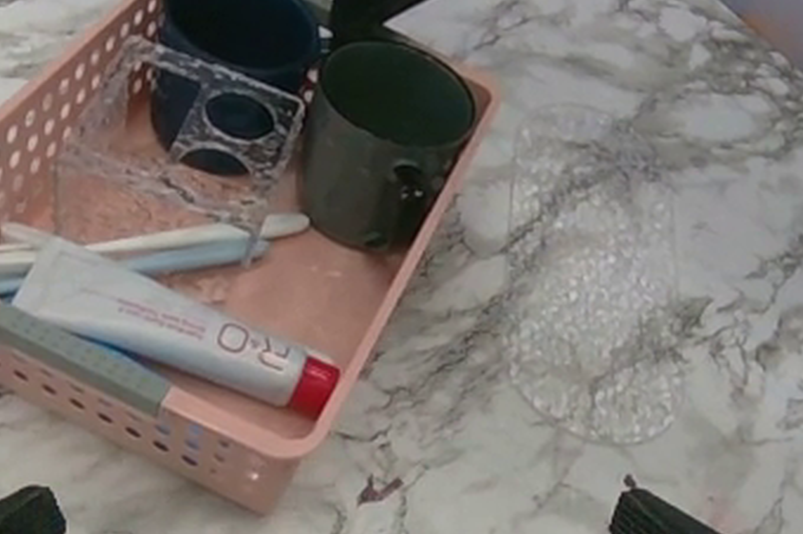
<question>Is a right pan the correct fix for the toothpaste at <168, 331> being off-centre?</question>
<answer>no</answer>
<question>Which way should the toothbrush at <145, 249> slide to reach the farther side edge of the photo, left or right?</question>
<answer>right</answer>
